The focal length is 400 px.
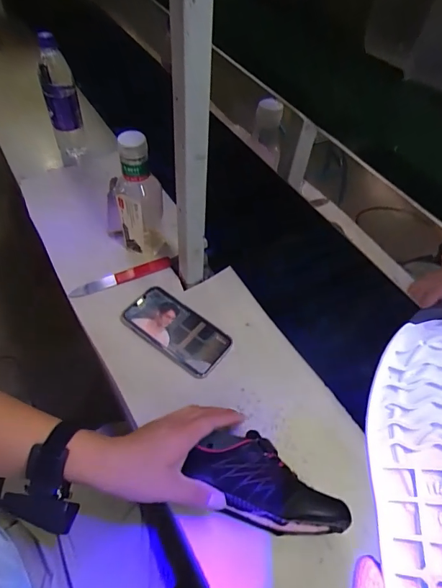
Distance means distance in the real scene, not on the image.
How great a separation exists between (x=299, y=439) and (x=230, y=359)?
0.14 meters

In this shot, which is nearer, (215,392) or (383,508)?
(383,508)

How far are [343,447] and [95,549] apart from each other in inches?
14.26

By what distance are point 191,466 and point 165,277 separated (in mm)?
321

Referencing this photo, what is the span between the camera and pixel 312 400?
0.55 metres

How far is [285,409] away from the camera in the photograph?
549 millimetres

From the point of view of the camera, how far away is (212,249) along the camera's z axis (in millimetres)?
806

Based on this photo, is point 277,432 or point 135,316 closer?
point 277,432

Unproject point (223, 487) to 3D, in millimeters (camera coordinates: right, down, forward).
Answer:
(3, 204, 425)

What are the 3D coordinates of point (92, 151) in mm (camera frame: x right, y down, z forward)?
(-281, -313, 884)

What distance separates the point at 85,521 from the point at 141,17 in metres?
0.82

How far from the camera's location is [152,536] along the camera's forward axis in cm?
58.2

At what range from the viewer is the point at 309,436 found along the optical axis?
20.50 inches

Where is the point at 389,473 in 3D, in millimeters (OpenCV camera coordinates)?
(101, 108, 242)

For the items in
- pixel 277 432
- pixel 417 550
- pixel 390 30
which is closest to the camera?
pixel 417 550

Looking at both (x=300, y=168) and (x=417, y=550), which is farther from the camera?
(x=300, y=168)

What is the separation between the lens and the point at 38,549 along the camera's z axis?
1.586ft

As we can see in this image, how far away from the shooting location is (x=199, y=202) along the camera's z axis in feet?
1.80

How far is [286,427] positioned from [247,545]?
14.4 cm

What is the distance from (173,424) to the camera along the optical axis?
1.473 feet

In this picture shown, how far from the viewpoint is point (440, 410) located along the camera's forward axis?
0.786 ft

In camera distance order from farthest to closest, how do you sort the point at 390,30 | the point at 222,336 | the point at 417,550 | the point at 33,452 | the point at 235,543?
1. the point at 222,336
2. the point at 235,543
3. the point at 33,452
4. the point at 390,30
5. the point at 417,550

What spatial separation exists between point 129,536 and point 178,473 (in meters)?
0.24
